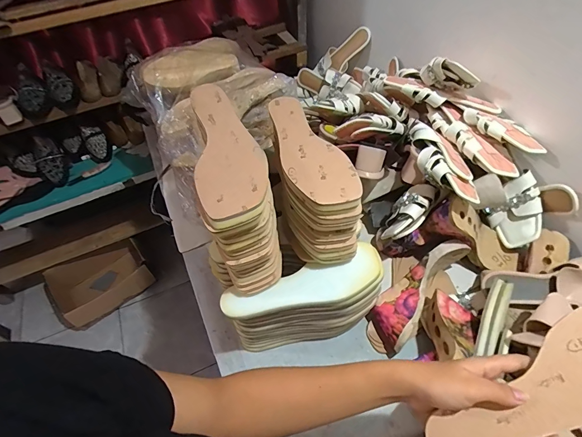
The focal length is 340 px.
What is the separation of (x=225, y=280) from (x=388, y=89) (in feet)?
1.849

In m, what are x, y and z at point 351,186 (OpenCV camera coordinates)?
(0.076, -0.040, 0.427)

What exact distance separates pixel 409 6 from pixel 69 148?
1.215 metres

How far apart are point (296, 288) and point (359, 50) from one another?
84.3cm

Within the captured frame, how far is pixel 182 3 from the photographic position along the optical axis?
1.117 meters

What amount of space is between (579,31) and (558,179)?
248 mm

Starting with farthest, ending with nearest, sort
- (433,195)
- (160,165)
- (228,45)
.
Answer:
(160,165) → (228,45) → (433,195)

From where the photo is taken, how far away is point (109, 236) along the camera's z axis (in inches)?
61.50

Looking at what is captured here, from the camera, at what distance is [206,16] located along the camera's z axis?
4.210ft

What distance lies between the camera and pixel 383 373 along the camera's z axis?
0.346 meters

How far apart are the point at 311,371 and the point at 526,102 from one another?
63.5 centimetres

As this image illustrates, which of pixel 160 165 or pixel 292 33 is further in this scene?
pixel 292 33

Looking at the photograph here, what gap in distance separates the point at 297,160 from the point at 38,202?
1.073 meters

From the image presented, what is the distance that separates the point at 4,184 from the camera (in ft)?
3.781

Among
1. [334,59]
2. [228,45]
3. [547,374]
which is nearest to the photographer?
[547,374]

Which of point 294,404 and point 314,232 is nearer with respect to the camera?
point 294,404

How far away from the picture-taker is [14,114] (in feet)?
3.409

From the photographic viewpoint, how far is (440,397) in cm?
32.2

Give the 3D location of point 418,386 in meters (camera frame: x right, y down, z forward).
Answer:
(0.123, 0.163, 0.329)

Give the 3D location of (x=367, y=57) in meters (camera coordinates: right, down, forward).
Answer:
(0.236, -0.496, 1.047)

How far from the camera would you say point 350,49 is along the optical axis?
41.10 inches

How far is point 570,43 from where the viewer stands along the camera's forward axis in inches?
21.45

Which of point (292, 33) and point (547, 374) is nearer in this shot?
point (547, 374)
